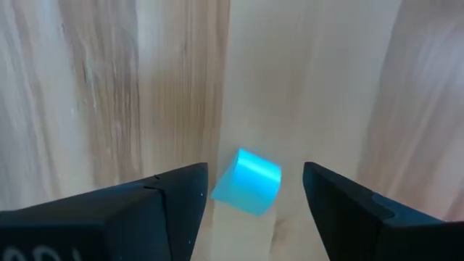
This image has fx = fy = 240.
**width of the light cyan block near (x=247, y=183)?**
About 3.2 centimeters.

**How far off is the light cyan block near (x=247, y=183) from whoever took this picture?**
About 12.9 centimeters.

